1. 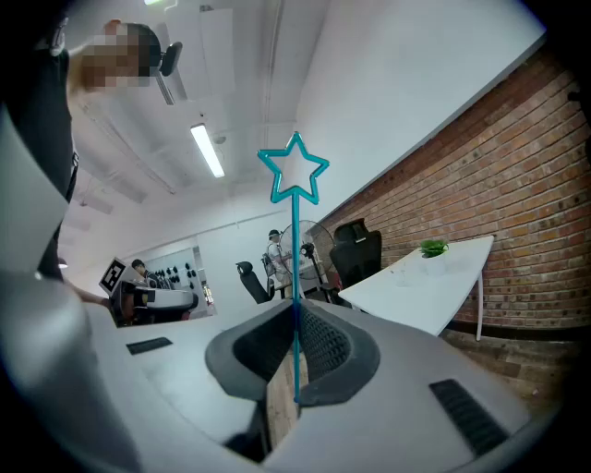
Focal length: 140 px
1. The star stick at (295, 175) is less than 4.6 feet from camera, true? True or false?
false
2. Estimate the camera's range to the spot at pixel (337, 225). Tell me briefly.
6.9 feet or so.
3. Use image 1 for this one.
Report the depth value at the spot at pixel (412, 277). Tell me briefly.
Roughly 1.8 feet from the viewpoint.
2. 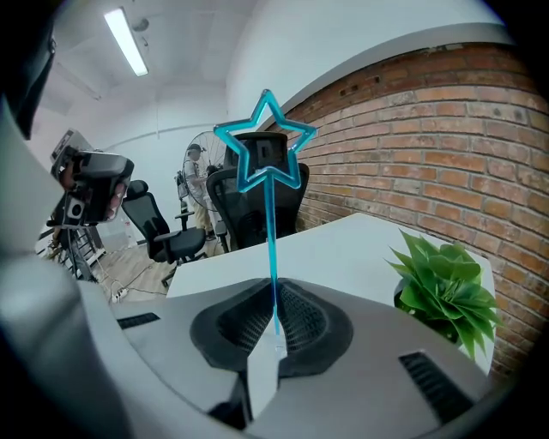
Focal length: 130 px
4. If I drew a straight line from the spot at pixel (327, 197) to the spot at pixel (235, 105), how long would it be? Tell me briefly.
~7.0 feet
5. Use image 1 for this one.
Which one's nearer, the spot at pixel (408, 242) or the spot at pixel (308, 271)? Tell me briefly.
Should be the spot at pixel (408, 242).
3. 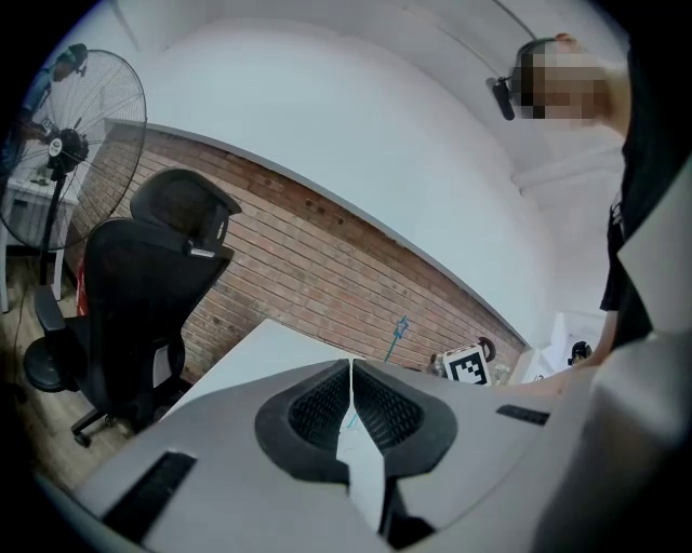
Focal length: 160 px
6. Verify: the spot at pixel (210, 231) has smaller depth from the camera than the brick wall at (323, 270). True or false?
true
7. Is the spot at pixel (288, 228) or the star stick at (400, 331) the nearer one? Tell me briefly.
Closer: the spot at pixel (288, 228)
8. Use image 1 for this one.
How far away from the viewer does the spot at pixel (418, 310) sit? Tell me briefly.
Looks like 1.1 feet.
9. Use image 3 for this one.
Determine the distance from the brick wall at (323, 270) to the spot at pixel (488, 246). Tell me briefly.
Straight line: 3.8 feet.
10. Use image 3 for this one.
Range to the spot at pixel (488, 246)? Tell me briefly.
Approximately 3.1 feet.
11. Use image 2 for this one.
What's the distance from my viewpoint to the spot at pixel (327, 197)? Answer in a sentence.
That's 2.6 feet.
